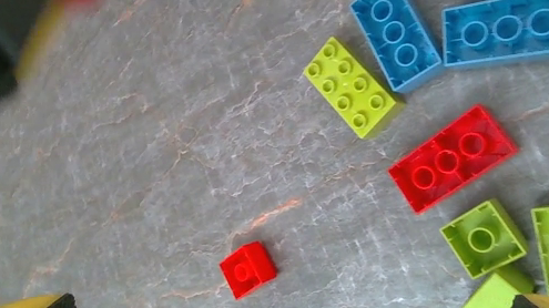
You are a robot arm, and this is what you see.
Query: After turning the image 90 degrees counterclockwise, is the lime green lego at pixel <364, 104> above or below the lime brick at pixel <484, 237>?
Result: Below.
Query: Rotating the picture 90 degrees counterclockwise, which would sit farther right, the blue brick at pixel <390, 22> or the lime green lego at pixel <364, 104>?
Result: The lime green lego.
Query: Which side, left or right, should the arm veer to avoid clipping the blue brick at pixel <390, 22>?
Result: Left.
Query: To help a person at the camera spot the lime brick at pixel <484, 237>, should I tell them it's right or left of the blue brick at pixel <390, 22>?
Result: Right.
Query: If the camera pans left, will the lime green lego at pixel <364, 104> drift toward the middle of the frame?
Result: No.
